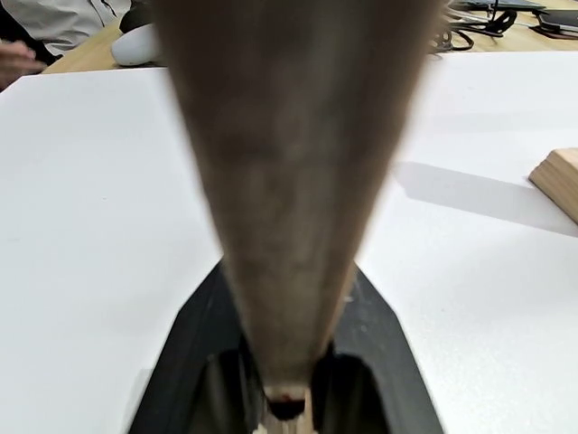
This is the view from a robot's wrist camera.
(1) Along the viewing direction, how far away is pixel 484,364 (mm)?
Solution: Estimated at 122 mm.
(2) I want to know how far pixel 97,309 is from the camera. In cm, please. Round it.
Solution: Approximately 14 cm.
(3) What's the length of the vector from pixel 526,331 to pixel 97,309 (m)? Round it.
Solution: It comes to 0.21 m.
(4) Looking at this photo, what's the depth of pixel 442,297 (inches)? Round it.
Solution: Roughly 6 in from the viewpoint.
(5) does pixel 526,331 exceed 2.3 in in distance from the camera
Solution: Yes
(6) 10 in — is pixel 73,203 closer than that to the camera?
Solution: Yes
